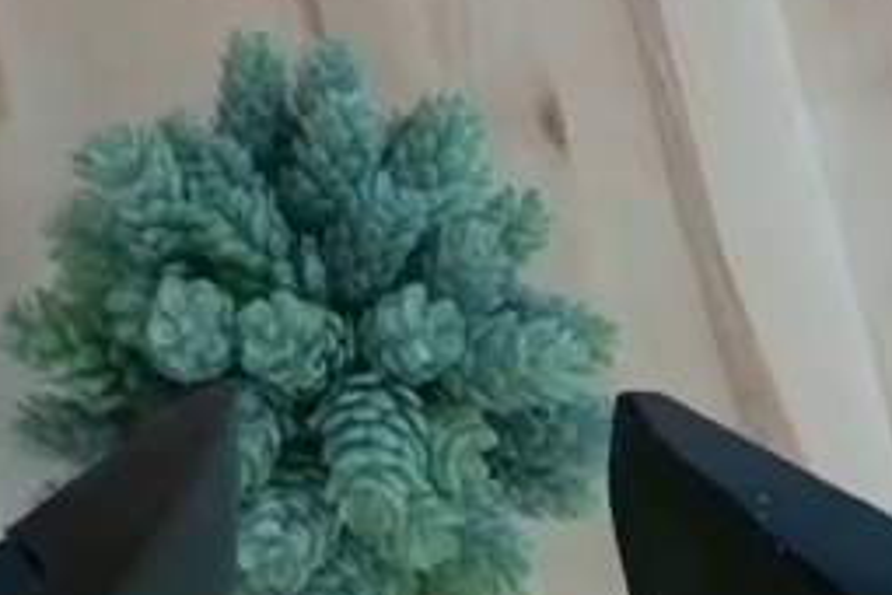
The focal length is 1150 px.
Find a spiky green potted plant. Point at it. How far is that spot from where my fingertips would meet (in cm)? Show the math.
Where the fingertips would meet: at (458, 457), depth ≈ 10.9 cm
Spiky green potted plant: at (295, 246), depth ≈ 24.7 cm
Forward = object depth - fingertip depth = 24.7 - 10.9 = 13.8 cm
Right of the fingertips ≈ -2.2 cm
Down from the fingertips ≈ -2.2 cm
Distance = sqrt(forward^2 + right^2 + down^2) = sqrt(13.8^2 + (-2.2)^2 + (-2.2)^2) = 14.1 cm
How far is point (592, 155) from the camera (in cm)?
38.2
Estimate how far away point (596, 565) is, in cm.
37.0
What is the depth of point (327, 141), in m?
0.258
